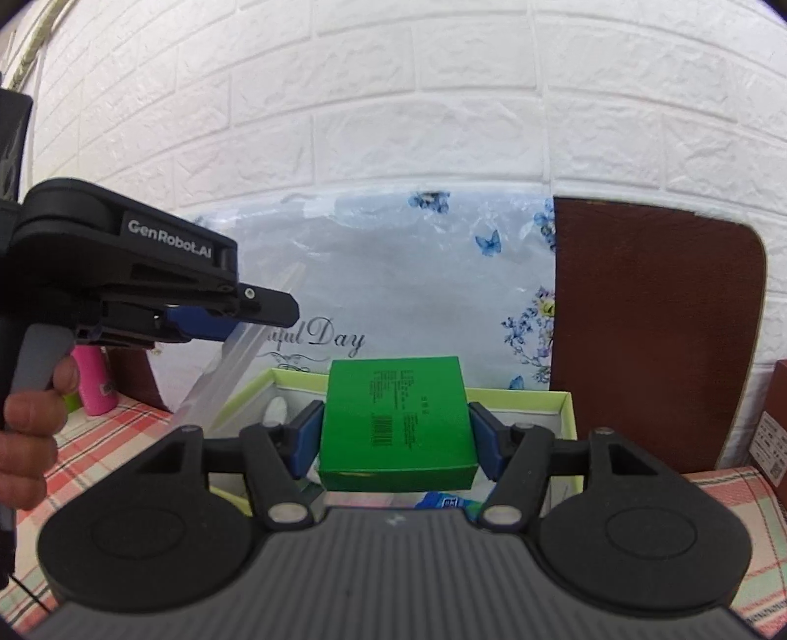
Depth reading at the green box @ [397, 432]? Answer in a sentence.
Seen from the camera, the green box @ [397, 432] lies at a depth of 4.8 inches.

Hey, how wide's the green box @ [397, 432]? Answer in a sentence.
Side to side, the width of the green box @ [397, 432] is about 2.0 inches.

